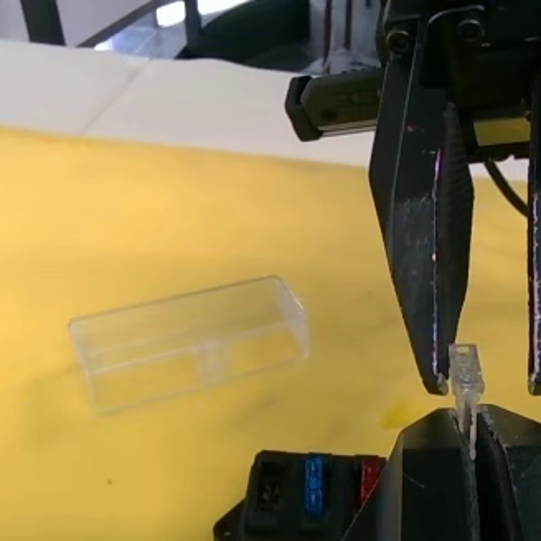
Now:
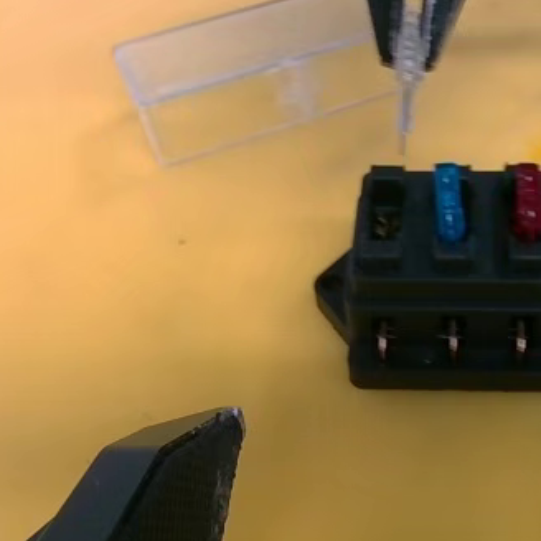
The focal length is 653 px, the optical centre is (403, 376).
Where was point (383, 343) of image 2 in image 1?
out of view
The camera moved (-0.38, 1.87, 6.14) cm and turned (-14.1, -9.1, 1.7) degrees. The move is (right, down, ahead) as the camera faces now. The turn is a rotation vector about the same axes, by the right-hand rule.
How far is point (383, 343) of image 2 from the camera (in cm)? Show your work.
Match in image 1: out of view, so can't triangulate
Estimated depth ≈ 14.8 cm
